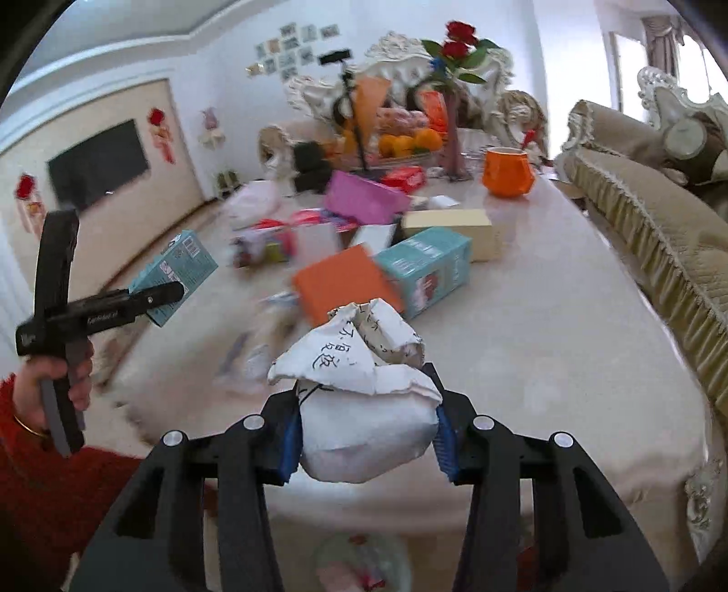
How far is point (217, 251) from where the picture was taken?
47.7 centimetres
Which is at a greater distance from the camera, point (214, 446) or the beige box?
the beige box
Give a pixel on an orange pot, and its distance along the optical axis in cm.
(508, 173), 39.8 centimetres
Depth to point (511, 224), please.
35.6 centimetres
